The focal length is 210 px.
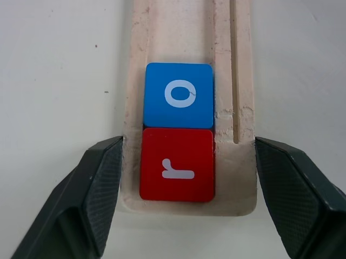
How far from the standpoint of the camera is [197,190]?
93 mm

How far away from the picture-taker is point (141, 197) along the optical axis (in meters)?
0.093

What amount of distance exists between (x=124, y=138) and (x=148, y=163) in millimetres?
16

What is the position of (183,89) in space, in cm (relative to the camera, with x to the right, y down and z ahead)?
(0.6, -1.9, 10.0)

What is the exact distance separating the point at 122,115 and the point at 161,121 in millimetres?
31

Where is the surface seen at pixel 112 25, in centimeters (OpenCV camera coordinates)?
(-3.5, -6.2, 12.6)

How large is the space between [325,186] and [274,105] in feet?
0.215

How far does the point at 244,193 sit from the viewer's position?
9.4cm

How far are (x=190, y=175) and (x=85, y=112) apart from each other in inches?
2.63

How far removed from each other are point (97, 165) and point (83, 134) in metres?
0.053

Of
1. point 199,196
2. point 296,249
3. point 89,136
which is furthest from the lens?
point 89,136

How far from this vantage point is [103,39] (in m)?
0.125

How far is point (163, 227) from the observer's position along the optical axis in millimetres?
106

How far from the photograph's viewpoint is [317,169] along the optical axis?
0.221 ft

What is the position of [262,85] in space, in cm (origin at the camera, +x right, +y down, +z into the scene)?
(5.1, -2.4, 12.1)

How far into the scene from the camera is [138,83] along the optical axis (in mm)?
107

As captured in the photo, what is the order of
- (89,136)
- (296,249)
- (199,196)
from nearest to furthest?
(296,249) < (199,196) < (89,136)

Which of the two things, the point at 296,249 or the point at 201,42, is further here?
the point at 201,42

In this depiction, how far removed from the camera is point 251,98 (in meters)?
0.105

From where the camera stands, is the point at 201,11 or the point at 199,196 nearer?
the point at 199,196

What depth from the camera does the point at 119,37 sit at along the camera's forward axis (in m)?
0.125

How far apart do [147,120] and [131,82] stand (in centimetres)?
2.3
